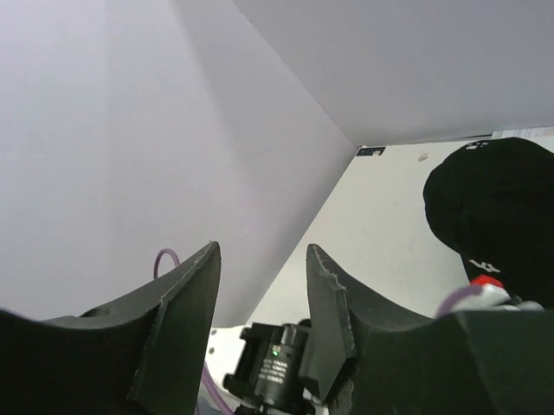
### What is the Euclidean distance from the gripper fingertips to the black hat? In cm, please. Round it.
About 39 cm

